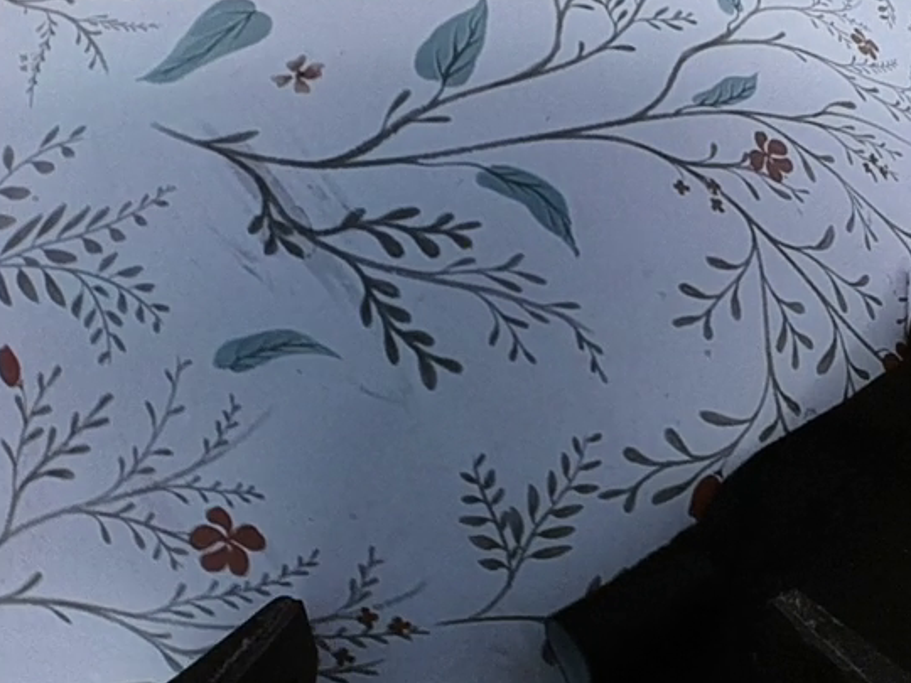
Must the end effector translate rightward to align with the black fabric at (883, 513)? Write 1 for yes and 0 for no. 1
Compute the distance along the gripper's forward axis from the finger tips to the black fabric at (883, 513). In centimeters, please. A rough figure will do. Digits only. 3
